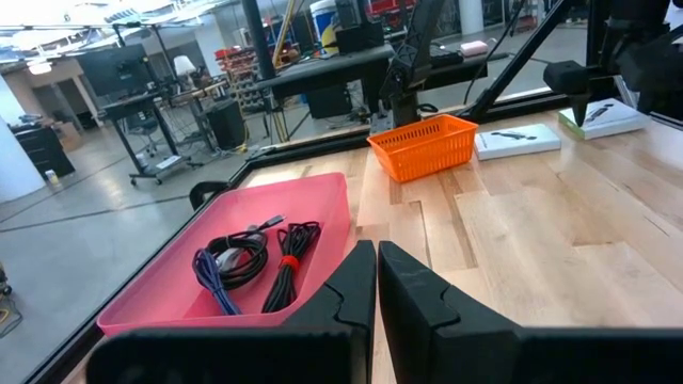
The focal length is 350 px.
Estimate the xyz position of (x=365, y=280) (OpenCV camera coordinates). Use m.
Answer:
(0.005, 0.019, 0.077)

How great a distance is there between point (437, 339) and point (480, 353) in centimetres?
1.5

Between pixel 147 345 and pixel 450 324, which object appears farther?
pixel 450 324

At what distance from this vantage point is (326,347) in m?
0.035

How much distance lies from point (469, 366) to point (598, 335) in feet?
0.053

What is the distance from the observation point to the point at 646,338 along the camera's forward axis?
0.035 metres

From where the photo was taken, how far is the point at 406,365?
0.074 metres

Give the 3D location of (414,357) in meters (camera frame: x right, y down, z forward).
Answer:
(0.014, 0.032, 0.068)

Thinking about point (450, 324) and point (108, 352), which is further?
point (450, 324)

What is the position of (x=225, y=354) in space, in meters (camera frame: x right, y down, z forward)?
(-0.012, 0.016, 0.034)

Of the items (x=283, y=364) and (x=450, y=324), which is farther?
(x=450, y=324)

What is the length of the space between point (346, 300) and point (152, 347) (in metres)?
0.038

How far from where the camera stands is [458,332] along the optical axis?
0.055 metres

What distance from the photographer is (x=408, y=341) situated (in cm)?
7.2

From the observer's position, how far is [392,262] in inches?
3.41

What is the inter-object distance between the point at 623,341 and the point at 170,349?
0.046 metres

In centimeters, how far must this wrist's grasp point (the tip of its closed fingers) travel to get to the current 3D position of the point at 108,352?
8.2

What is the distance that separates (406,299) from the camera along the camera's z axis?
0.236 feet

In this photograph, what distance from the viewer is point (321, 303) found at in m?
0.066

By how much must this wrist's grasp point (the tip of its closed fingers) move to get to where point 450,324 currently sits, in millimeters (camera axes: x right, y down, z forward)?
(8, 3, -52)

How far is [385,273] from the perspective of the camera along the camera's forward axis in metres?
0.087
